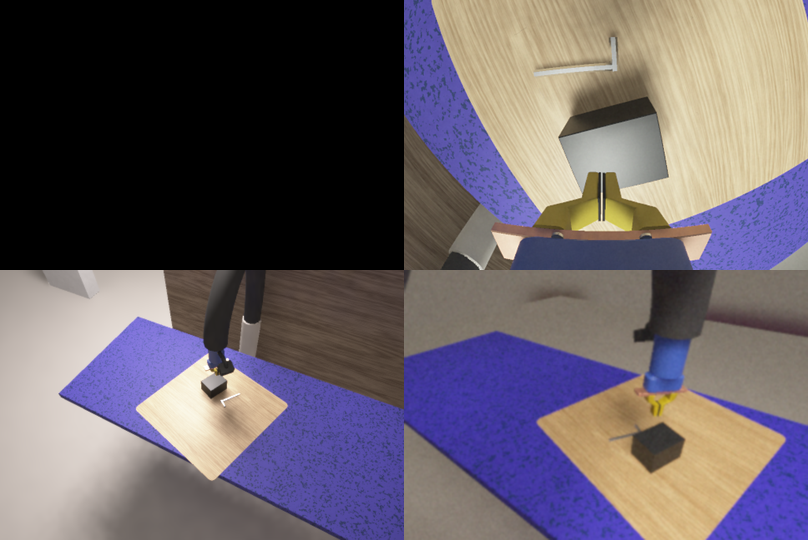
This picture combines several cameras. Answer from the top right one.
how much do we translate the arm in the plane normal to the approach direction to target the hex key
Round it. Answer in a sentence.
You'd go 1 centimetre to the left and 6 centimetres up.
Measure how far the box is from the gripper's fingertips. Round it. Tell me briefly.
Looks like 5 centimetres.
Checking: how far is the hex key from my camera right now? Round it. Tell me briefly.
19 centimetres or so.
